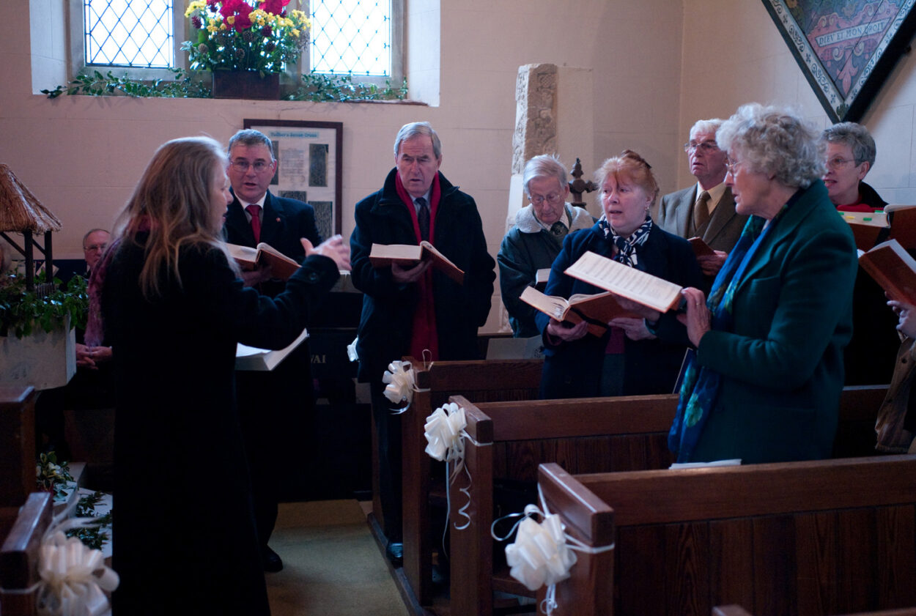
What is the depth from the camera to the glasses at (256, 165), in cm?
347.2
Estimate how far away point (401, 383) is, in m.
3.42
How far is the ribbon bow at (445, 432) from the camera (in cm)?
271.0
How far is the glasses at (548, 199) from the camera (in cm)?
395.4
